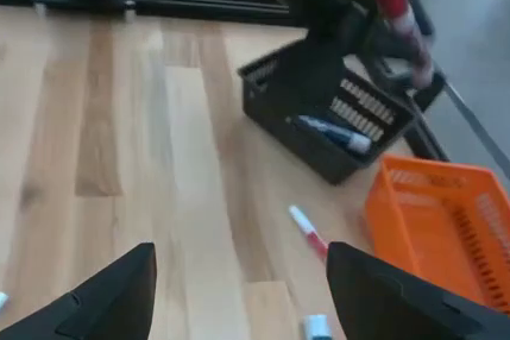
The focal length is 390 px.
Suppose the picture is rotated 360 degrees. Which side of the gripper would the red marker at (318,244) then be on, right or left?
right
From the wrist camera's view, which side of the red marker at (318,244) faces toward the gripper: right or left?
left
